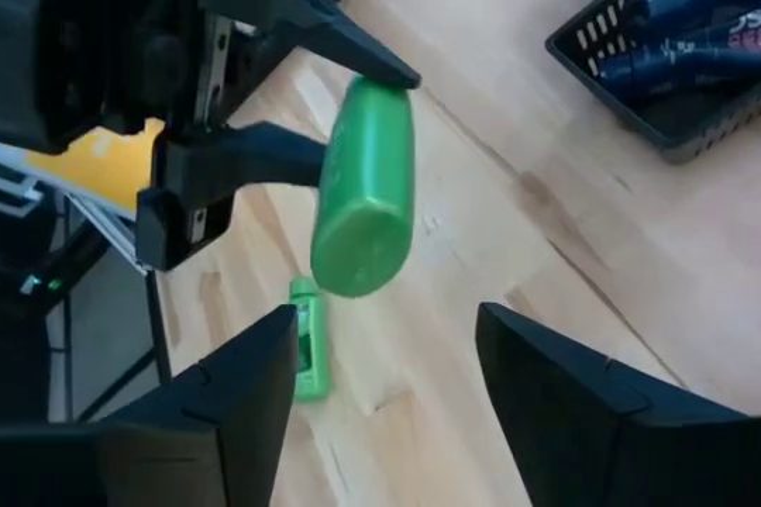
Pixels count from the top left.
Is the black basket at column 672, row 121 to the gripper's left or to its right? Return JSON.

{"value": "right"}

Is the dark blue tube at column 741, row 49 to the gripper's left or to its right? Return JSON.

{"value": "right"}

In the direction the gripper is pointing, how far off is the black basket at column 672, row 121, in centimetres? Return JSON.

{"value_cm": 18.9}

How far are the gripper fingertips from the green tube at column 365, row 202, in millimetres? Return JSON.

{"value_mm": 34}

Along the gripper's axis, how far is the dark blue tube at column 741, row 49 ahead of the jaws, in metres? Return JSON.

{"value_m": 0.172}

